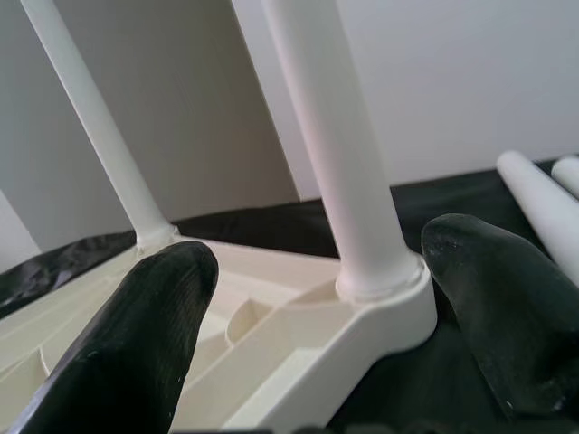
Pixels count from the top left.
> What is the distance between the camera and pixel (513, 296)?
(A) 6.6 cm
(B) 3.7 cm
(A)
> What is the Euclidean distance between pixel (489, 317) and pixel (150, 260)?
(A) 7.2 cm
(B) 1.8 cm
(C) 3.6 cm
(A)
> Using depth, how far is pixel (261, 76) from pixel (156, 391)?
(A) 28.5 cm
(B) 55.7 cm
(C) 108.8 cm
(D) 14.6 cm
(B)
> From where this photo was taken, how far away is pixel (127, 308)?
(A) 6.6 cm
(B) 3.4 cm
(A)
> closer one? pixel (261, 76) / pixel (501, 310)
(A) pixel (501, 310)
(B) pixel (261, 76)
(A)
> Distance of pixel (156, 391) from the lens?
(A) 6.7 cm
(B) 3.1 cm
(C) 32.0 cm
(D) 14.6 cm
(A)
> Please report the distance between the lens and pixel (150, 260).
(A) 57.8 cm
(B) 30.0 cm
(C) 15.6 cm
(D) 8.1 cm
(D)
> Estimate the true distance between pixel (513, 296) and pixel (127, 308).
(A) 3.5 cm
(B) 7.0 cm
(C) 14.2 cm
(B)
